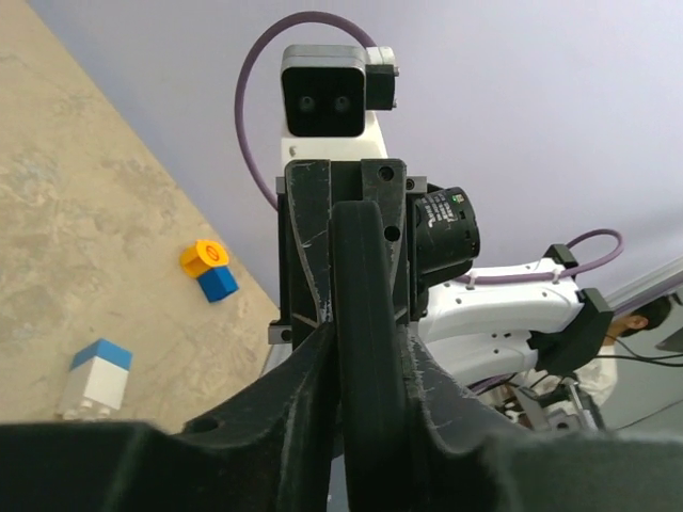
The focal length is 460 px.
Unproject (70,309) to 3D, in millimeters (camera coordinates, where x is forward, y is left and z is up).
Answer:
(443, 244, -49)

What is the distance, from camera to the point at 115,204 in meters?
0.575

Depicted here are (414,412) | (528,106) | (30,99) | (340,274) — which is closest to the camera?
(414,412)

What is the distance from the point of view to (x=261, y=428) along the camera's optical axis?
0.073m

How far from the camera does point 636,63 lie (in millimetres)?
634

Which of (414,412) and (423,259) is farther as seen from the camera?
(423,259)

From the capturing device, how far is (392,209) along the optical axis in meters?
0.217

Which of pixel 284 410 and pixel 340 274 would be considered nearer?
pixel 284 410

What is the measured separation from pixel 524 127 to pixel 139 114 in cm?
58.0

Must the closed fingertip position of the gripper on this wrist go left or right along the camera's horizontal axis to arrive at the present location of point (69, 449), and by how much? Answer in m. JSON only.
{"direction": "left", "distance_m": 0.028}

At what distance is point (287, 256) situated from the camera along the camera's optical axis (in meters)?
0.237

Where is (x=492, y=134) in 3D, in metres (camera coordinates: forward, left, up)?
(0.688, -0.234, 0.187)

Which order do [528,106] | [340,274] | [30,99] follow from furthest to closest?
[528,106] → [30,99] → [340,274]

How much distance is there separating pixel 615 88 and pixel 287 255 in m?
0.652

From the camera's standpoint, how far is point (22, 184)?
18.74 inches

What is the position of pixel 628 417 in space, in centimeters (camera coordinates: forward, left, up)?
(274.9, -184.9, -104.7)

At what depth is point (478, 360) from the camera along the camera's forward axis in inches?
19.01

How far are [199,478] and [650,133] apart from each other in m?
0.817

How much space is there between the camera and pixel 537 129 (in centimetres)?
67.9

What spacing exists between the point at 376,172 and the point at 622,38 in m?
0.628

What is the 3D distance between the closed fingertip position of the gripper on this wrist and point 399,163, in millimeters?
107

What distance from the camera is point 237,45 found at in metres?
0.671

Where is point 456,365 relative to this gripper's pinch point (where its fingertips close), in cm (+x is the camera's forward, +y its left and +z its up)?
(33.9, -11.6, -9.3)

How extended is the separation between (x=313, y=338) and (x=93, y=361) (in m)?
0.334

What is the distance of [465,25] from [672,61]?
316 millimetres

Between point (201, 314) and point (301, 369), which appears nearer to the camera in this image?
point (301, 369)

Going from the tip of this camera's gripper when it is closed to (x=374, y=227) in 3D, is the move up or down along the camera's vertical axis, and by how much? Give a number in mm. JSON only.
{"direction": "up", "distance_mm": 32}
